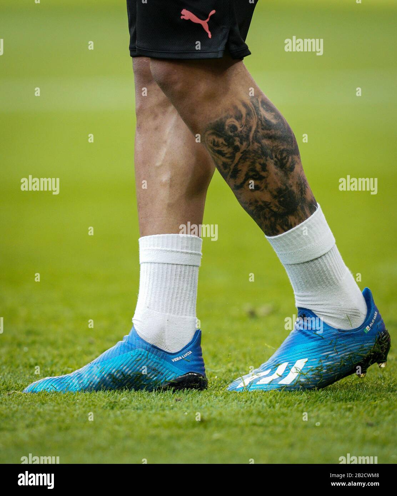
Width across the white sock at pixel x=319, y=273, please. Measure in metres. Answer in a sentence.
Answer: The white sock at pixel x=319, y=273 is approximately 0.09m in width.
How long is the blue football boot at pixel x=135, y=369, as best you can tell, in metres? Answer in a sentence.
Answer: In real life, the blue football boot at pixel x=135, y=369 is about 0.29m long.
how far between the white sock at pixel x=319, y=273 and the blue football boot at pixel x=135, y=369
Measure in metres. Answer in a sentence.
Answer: A string stretched from the white sock at pixel x=319, y=273 to the blue football boot at pixel x=135, y=369 would measure 0.33m.
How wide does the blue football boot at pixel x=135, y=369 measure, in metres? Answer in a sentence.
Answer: The blue football boot at pixel x=135, y=369 has a width of 0.10m.
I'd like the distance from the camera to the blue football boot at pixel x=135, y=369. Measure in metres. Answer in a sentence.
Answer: The z-distance from the camera to the blue football boot at pixel x=135, y=369 is 1.59m.
